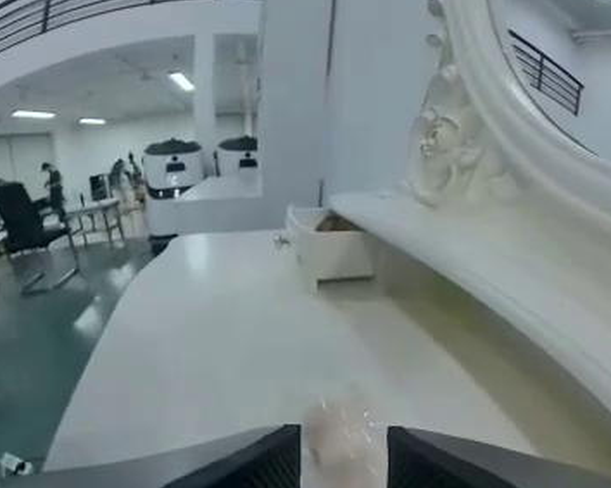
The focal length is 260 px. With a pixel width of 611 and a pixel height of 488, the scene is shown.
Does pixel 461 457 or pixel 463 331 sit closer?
pixel 461 457

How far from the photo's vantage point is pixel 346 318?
0.262m

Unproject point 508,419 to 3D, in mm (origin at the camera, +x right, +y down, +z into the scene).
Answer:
(148, 125, 127)

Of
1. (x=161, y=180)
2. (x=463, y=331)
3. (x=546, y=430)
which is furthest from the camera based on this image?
(x=161, y=180)

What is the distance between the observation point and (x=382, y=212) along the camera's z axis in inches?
12.81

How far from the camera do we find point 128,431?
0.133 metres

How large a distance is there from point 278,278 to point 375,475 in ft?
0.870

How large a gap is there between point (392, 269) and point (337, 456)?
0.224 meters

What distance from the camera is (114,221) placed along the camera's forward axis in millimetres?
3325

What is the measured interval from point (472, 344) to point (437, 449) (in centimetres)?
19.5

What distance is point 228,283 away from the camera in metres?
0.337

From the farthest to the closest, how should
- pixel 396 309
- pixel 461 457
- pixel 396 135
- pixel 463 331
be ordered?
pixel 396 135 → pixel 396 309 → pixel 463 331 → pixel 461 457

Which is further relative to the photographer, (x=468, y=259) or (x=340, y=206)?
(x=340, y=206)

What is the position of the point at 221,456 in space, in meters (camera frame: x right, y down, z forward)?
(-0.027, 0.059, 0.059)

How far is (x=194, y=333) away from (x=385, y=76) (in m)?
0.629

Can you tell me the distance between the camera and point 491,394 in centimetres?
15.3

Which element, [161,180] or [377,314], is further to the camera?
[161,180]

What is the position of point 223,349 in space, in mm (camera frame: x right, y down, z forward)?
(-75, 91, 218)

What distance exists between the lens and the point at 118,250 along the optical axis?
2851 millimetres

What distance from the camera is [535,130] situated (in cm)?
18.6

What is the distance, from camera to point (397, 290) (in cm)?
31.2

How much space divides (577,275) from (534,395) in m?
0.108

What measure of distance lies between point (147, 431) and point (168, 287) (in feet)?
0.712
